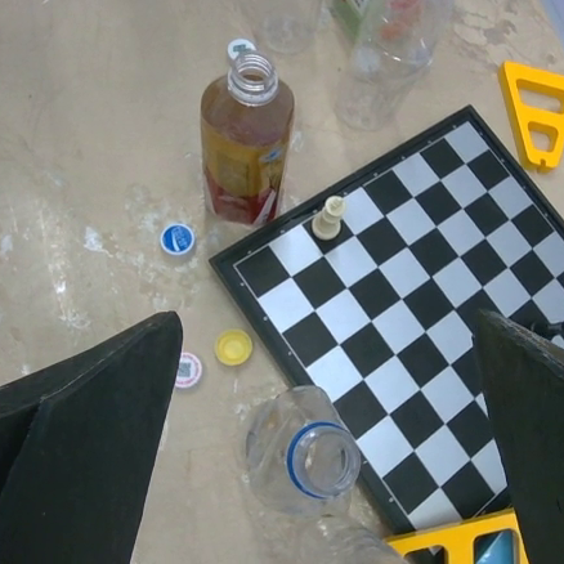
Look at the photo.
[request] gripper aperture needed for the amber-brown bottle? I need it in inches.
[reply] 2.4
[request] Give an estimate of the distance between the blue cap at (179, 236) and the yellow triangle at (517, 77). I need it in inches.
[reply] 15.9
[request] closer to camera: the yellow triangle at (517, 77) or the blue cap at (179, 236)?
[reply] blue cap
[request] For this image, determine the depth of the yellow cap at (233, 345). I need it in inches.
[reply] 16.9
[request] What is the distance between the camera and the amber-brown bottle? I need it in inches.
[reply] 12.6
[request] i wonder if the yellow cap at (233, 345) is wider than 2.9 in
[reply] No
